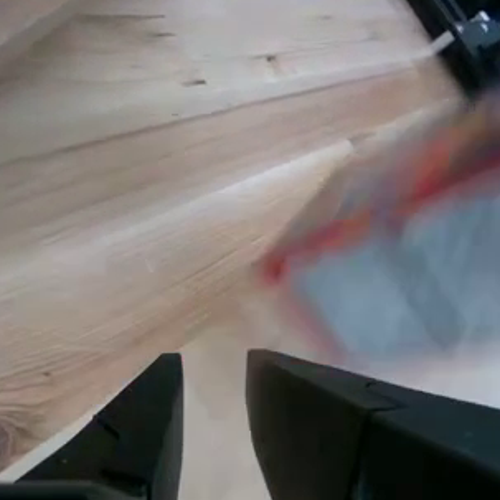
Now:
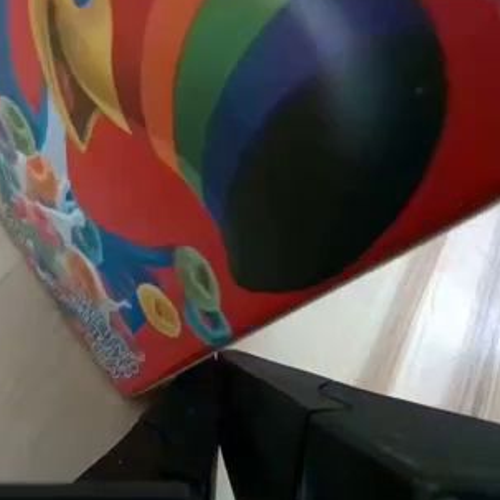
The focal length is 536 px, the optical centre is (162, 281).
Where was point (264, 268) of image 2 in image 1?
out of view
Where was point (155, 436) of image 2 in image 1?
on the gripper
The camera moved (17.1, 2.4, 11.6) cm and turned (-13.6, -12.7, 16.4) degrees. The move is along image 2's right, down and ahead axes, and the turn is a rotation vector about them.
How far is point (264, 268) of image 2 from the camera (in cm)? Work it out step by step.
Match in image 1: out of view, so can't triangulate
Estimated depth ≈ 6.4 cm
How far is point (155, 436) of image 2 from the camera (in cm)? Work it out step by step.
Match in image 1: it moves with the camera, so can't triangulate
Estimated depth ≈ 6.8 cm
